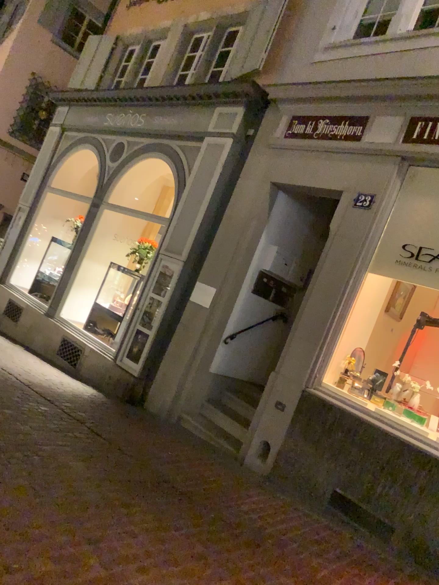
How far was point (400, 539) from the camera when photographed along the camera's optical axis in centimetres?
375

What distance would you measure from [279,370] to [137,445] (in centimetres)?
157

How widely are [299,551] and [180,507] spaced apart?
87cm

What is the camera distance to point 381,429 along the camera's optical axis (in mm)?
4098

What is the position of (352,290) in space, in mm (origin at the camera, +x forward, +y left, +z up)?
(4773, -1313, -39)

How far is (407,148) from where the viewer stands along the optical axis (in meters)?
4.64

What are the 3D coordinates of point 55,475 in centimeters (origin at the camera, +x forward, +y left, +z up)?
(319, 108, -125)

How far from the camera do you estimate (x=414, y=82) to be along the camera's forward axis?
4.59 metres

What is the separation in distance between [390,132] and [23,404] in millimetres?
4417

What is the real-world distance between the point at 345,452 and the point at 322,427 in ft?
0.99

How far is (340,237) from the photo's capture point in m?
4.94

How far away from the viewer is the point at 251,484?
4.39m

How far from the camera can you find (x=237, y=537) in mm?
3252

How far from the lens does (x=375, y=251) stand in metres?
4.75

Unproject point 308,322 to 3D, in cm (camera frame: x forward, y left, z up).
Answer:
(489, -91, -36)

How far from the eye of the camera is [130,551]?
257 cm

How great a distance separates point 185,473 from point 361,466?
1.51m
